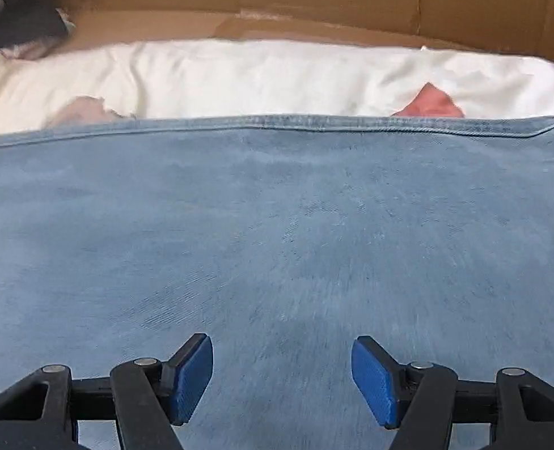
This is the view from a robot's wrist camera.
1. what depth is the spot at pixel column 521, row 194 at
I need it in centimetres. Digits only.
20.7
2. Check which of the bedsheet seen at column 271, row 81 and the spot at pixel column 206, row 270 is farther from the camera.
bedsheet seen at column 271, row 81
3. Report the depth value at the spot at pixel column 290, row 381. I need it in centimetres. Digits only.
17.4
